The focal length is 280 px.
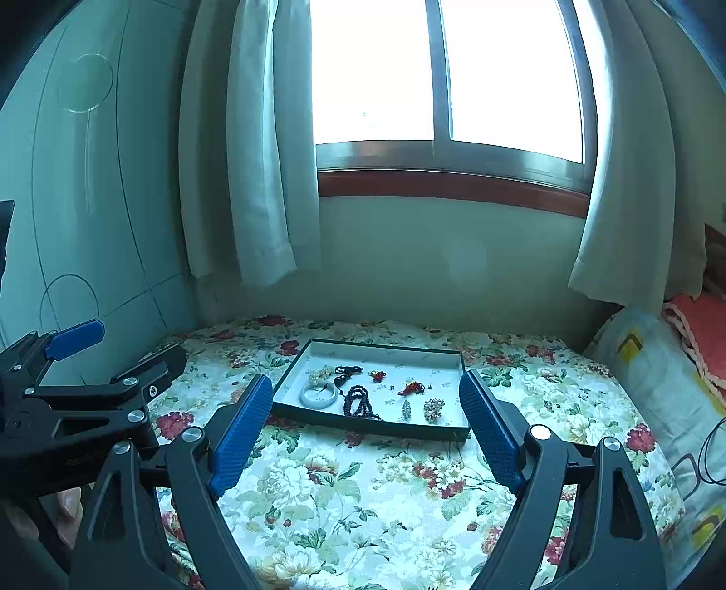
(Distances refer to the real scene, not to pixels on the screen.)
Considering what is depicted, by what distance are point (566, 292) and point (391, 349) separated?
593 mm

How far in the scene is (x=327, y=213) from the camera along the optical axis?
0.752m

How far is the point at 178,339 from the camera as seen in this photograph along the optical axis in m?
0.668

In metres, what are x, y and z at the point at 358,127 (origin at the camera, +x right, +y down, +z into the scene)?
(-0.024, -0.565, 0.764)

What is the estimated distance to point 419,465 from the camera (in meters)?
0.348

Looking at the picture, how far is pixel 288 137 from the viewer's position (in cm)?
57.4

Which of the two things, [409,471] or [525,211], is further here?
[525,211]

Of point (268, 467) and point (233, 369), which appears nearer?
point (268, 467)

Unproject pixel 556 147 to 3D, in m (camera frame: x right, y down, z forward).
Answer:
(0.622, -0.510, 0.640)

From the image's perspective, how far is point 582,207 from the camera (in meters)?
0.590

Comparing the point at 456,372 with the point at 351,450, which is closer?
the point at 351,450

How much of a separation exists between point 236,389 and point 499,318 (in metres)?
0.732

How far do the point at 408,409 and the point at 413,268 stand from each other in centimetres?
42.7

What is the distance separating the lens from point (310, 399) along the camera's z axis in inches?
18.96

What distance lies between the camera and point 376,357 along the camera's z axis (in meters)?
0.592

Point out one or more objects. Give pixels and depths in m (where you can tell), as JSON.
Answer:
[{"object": "pale bangle", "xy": [318, 396]}, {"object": "bright window", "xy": [436, 73]}, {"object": "patterned pillow", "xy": [658, 377]}, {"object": "flower-print cloth", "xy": [363, 490], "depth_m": 0.313}, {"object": "shallow dark-rimmed tray", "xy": [291, 370], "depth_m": 0.521}, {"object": "dark bead string", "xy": [359, 404]}]

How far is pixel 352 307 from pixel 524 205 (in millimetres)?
589

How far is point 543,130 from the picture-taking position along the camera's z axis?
2.061ft
